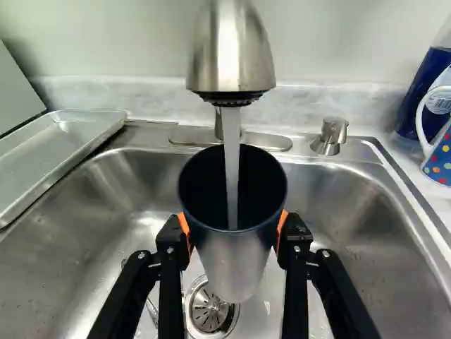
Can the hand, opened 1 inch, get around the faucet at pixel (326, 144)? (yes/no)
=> No
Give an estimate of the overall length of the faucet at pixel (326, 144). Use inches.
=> Around 2.7 inches
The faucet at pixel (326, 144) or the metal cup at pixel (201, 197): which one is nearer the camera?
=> The metal cup
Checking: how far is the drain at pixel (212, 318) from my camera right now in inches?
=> Around 12.6 inches
